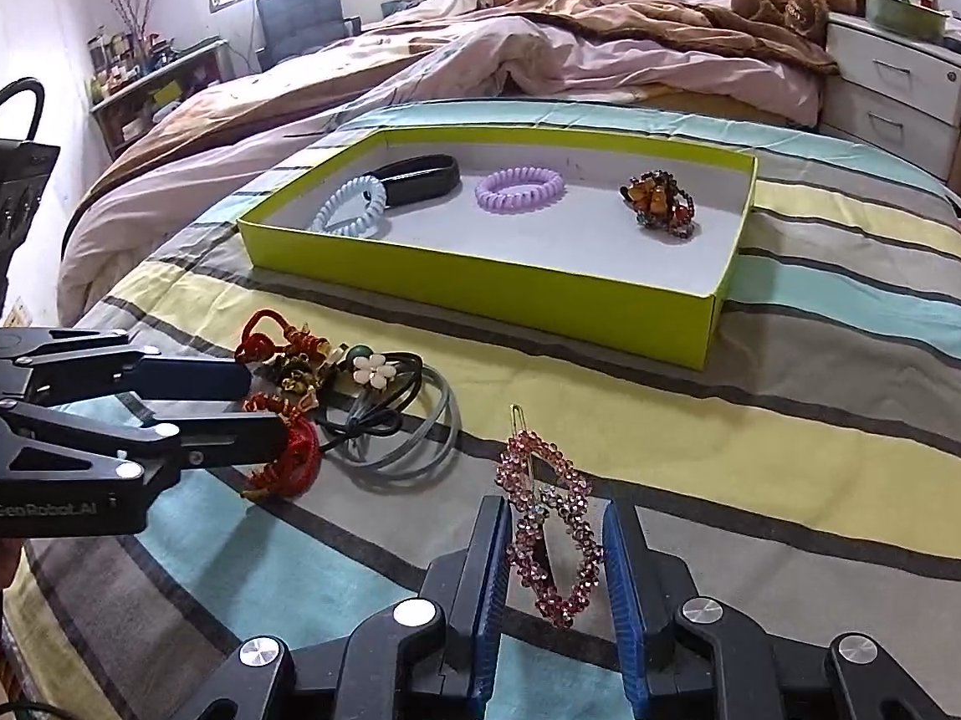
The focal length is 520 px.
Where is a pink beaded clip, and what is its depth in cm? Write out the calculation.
Pixel: (535, 501)
Edge pixels: (537, 434), (565, 628)
Size in the image = √((565 − 537)² + (628 − 434)²) = 196 px
Actual size ≈ 5.3 cm
Depth = focal length × actual size ÷ size in the image = 520 × 5.3 ÷ 196 = 14.1 cm
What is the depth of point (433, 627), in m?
0.07
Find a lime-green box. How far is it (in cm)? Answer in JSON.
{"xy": [632, 308], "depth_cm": 18.3}
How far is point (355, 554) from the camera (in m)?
0.15
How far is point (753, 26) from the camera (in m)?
1.04
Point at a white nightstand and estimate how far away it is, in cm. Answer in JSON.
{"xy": [930, 104], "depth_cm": 77.4}
